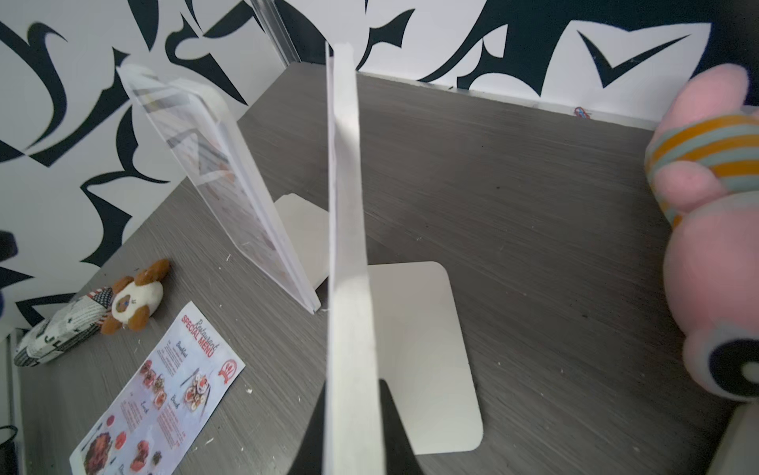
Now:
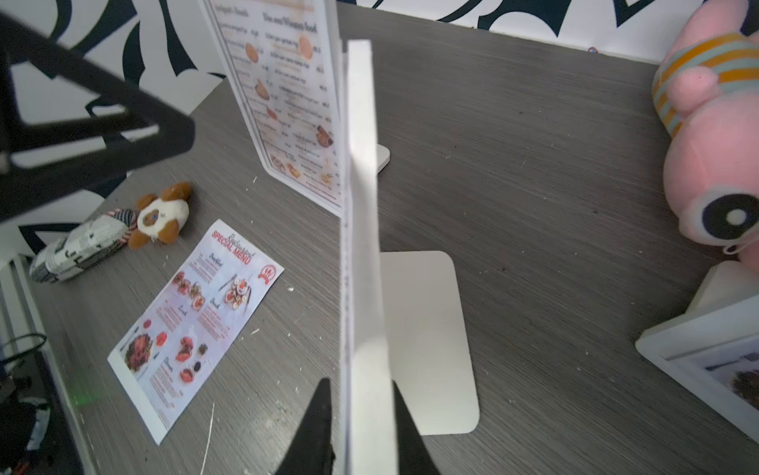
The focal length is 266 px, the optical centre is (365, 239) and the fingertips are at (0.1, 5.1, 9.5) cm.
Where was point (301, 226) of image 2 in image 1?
[266, 313]
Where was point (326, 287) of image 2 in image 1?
[284, 393]
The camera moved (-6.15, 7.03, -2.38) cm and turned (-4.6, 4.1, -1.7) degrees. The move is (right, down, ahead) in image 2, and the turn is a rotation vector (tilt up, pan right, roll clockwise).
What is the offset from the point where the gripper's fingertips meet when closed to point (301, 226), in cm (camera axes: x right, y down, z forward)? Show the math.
In image 1: (266, 313)
Lens distortion: small, but non-square pixels can throw off triangulation
Depth by eye: about 34.1 cm
Right of the camera = (x - centre x) * depth / focal length = (301 - 365) * 34.1 / 266 = -8.2 cm
Down from the camera = (y - centre y) * depth / focal length = (226 - 239) * 34.1 / 266 = -1.7 cm
Offset = (right, down, depth) - fingertips = (-8.2, -1.7, 34.1) - (0.1, 5.1, 9.5) = (-8.3, -6.8, 24.6) cm
Is that point where the fingertips would close? no
